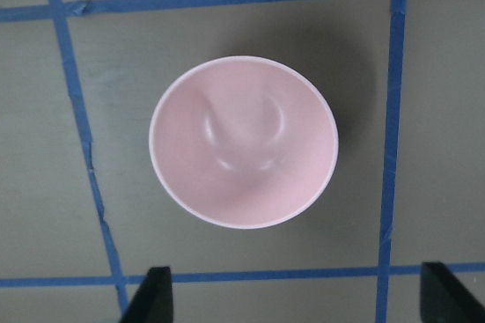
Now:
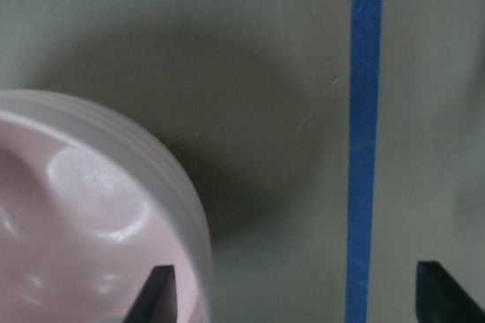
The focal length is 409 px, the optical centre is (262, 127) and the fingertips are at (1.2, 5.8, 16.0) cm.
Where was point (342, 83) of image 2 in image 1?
[385, 55]
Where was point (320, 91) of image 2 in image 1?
[374, 59]
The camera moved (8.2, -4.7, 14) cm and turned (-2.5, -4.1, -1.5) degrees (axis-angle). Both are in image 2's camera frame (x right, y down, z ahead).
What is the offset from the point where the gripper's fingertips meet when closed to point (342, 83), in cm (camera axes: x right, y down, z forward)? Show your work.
In image 1: (385, 55)
Lens distortion: small
Corrected for the turn = (385, 55) rotated by (2.5, 4.1, 1.5) degrees = (421, 38)
Disparity in x = 421 - 342 = 79 px
Pixels from centre = 421 - 262 = 159 px
Depth = (focal length × move right - pixels from centre × move ahead) / disparity = (409 × 8.2 - 159 × 14) / 79 = (3353.8 - 2226) / 79 = 1127.8 / 79 = 14.3 cm
Right of the camera = (x - centre x) × depth / focal length = (342 - 262) × 14.3 / 409 = 2.8 cm
Down from the camera = (y - centre y) × depth / focal length = (83 - 127) × 14.3 / 409 = -1.5 cm
Offset = (right, down, depth) - fingertips = (2.8, -1.5, 14.3) - (1.2, 5.8, 16.0) = (1.6, -7.3, -1.7) cm
Between the fingers? no
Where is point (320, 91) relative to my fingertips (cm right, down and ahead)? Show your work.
In image 1: (374, 59)
Lens distortion: small
Corrected for the turn = (374, 59) rotated by (2.5, 4.1, 1.5) degrees = (409, 42)
Disparity in x = 409 - 320 = 89 px
Pixels from centre = 409 - 262 = 147 px
Depth = (focal length × move right - pixels from centre × move ahead) / disparity = (409 × 8.2 - 147 × 14) / 89 = (3353.8 - 2058) / 89 = 1295.8 / 89 = 14.6 cm
Right of the camera = (x - centre x) × depth / focal length = (320 - 262) × 14.6 / 409 = 2.1 cm
Down from the camera = (y - centre y) × depth / focal length = (91 - 127) × 14.6 / 409 = -1.3 cm
Offset = (right, down, depth) - fingertips = (2.1, -1.3, 14.6) - (1.2, 5.8, 16.0) = (0.9, -7.1, -1.4) cm
Between the fingers? no
